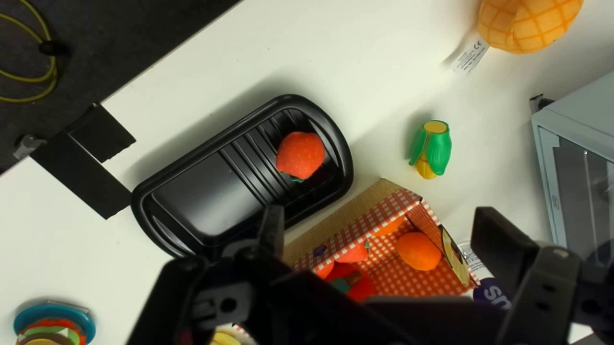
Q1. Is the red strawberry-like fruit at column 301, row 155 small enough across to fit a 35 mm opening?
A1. nope

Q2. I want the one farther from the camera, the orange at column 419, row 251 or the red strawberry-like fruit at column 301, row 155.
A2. orange

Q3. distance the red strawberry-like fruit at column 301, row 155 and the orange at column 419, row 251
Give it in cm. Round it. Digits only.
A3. 22

